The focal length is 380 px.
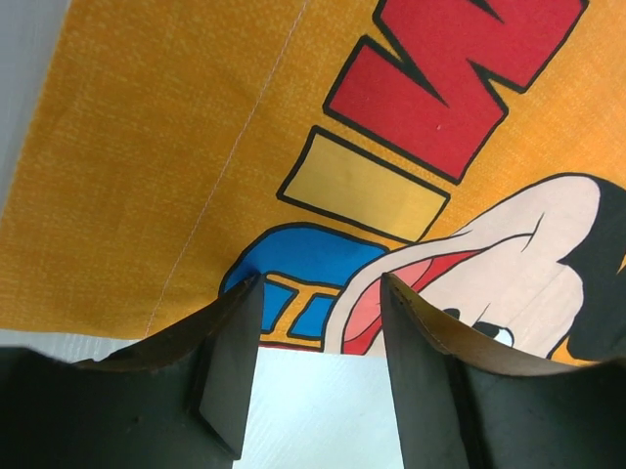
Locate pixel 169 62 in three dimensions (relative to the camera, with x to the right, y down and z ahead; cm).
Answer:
(-3.7, -4.3, 9.4)

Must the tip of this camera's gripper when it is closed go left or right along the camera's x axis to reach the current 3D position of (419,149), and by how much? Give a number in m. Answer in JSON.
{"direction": "right", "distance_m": 0.037}

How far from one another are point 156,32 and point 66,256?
0.226 ft

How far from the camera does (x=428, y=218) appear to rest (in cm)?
16.6

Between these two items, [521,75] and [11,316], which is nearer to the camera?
[11,316]

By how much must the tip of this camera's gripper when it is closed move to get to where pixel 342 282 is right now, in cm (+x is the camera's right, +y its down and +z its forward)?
(1.0, 0.2, 1.9)

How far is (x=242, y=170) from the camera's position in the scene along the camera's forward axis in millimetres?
118

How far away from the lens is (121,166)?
4.07 inches

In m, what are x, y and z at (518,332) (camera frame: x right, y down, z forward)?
(0.148, 0.072, 0.280)

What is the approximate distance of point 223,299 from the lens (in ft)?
0.38

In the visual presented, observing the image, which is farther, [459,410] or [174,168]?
[174,168]

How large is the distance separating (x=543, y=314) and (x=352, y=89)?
0.810 ft

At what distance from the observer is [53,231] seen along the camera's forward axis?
0.348ft

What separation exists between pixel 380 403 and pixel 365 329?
0.09m

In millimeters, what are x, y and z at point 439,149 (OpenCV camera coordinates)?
(47, -33, 147)

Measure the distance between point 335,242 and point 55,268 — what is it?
94mm

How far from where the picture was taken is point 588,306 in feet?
1.00

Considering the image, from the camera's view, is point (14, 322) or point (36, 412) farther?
point (14, 322)

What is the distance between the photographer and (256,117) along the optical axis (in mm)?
110

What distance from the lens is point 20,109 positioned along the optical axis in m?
0.09

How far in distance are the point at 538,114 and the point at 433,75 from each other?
0.06 m

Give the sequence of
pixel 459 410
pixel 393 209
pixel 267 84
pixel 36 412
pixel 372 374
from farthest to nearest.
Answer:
pixel 372 374, pixel 393 209, pixel 267 84, pixel 459 410, pixel 36 412

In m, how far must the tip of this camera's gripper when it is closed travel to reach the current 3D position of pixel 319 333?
0.04

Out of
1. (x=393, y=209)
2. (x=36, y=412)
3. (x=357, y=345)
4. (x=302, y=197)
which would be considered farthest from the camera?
(x=357, y=345)

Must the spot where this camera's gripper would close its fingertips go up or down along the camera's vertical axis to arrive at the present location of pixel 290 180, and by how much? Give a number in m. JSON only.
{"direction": "up", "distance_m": 0.037}

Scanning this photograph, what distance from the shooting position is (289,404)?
211 mm

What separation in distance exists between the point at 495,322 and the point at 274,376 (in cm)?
15.5
